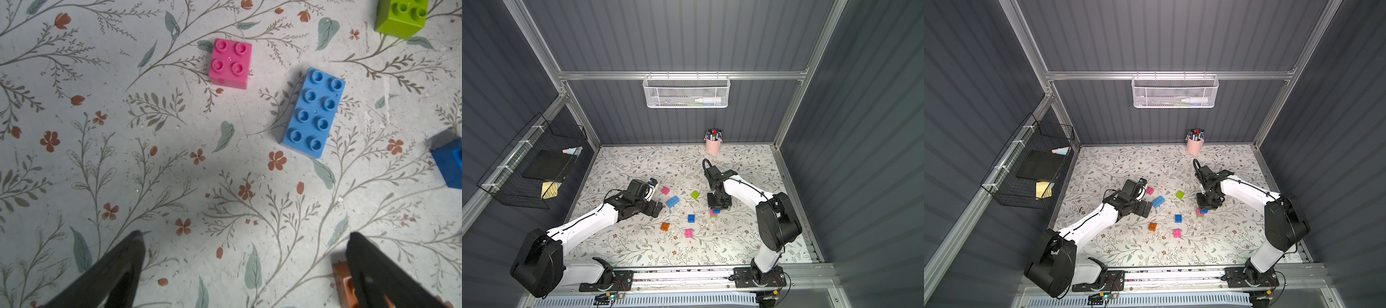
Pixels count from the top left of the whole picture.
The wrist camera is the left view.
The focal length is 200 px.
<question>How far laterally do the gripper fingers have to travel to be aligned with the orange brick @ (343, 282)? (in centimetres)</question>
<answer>6.8 cm right.</answer>
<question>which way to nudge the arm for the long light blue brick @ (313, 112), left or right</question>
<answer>Right.</answer>
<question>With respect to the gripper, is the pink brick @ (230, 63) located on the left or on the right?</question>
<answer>Left.</answer>
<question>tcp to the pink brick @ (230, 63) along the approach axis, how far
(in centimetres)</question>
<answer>10.7 cm.</answer>
